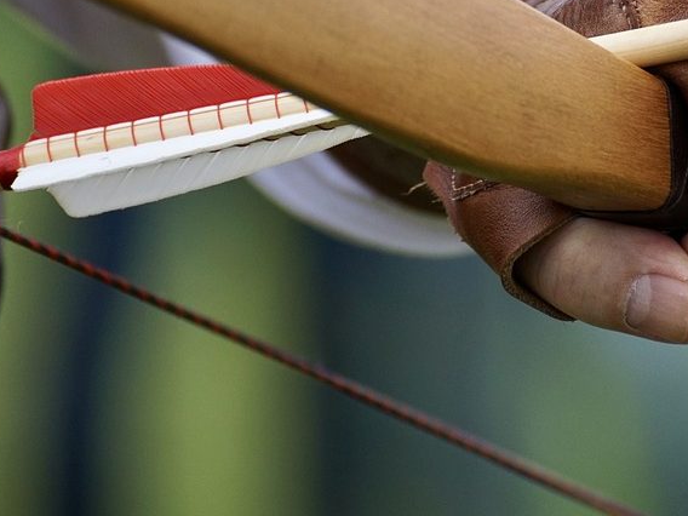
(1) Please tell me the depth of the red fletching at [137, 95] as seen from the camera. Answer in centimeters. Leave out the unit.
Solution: 49.5
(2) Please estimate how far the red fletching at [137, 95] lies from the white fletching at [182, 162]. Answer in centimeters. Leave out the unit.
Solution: 1.9
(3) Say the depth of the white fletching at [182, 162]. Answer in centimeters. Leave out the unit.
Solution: 49.3
